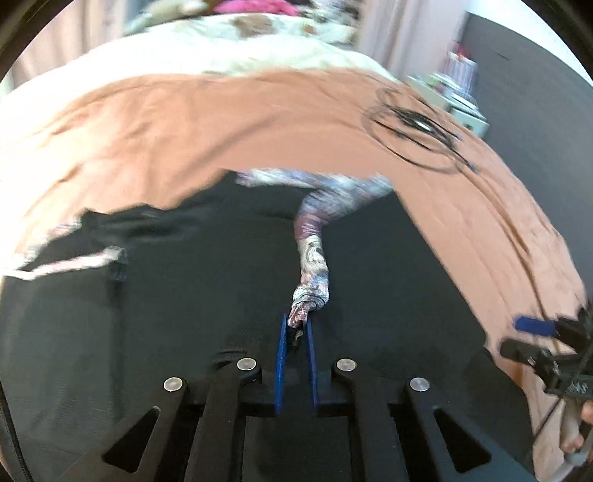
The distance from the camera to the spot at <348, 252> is 20.1 centimetres.
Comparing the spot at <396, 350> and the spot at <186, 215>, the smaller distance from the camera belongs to the spot at <396, 350>.
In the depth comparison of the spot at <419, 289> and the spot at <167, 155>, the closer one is the spot at <419, 289>.
